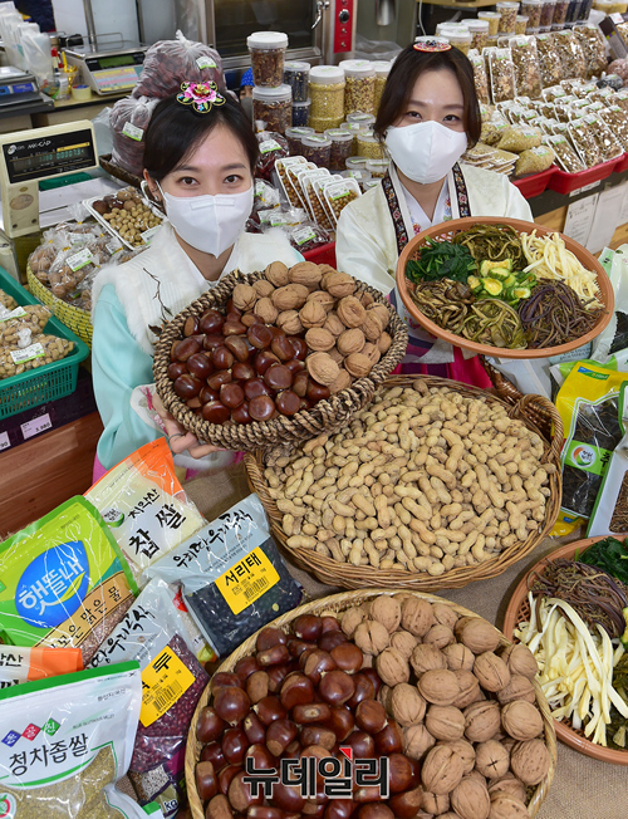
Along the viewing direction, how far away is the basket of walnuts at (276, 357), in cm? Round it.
99cm
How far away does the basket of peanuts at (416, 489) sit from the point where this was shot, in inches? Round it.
40in
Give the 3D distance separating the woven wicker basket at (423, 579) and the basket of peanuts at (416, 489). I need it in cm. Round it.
12cm
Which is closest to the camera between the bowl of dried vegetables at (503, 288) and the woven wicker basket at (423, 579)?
The woven wicker basket
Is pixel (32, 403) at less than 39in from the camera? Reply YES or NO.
NO
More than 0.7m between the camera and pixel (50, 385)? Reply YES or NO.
YES
